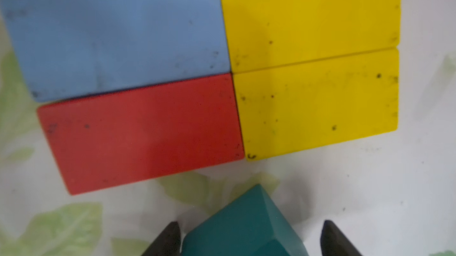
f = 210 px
How much jaw opening does the red block at 137,135 require?
Options: 1.9 cm | 2.9 cm | 4.5 cm
2.9 cm
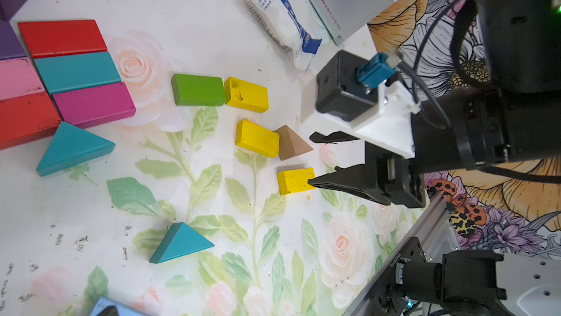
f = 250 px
How much jaw opening does the green rectangular block at 197,91 require?
Options: 0.7 cm | 1.2 cm | 2.0 cm | 3.3 cm
3.3 cm
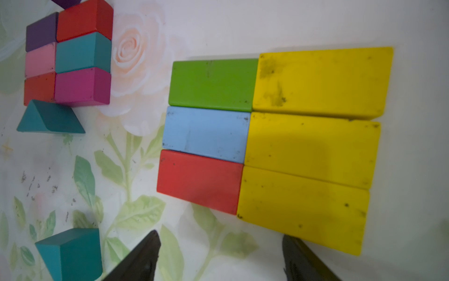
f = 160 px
How much jaw opening does the light blue block at 209,133 require?
Options: 5.0 cm | 2.9 cm
2.9 cm
